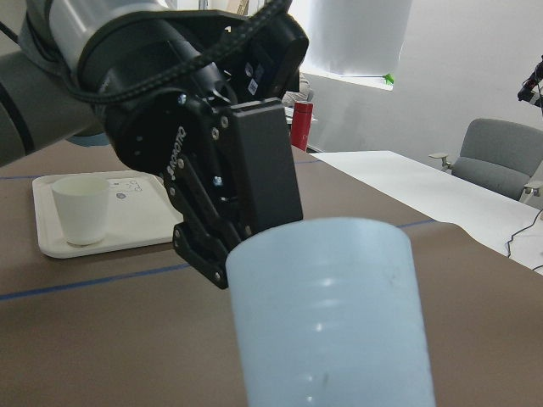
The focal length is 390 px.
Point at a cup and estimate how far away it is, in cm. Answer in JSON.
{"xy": [331, 313], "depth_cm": 13.9}
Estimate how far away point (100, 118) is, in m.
0.233
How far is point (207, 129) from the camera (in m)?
0.204
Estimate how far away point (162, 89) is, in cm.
21.1
